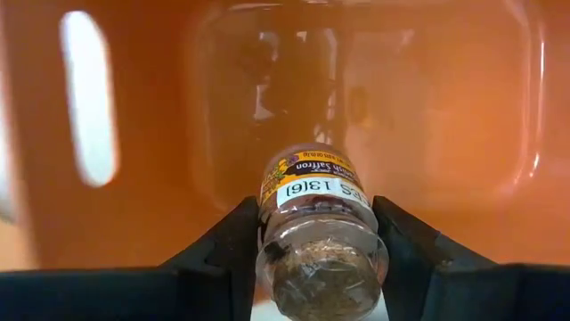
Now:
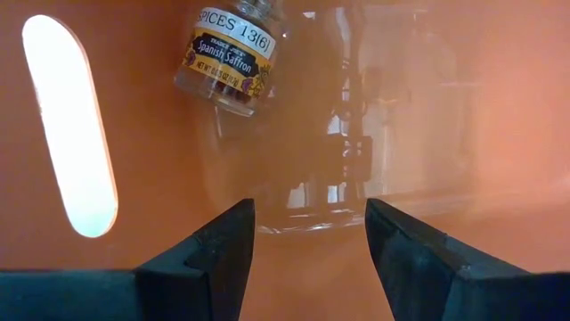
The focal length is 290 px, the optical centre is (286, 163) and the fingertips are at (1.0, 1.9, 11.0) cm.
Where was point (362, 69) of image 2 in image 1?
[346, 92]
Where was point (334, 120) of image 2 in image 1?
[319, 137]
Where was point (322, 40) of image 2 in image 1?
[311, 61]
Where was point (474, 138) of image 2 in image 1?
[436, 156]
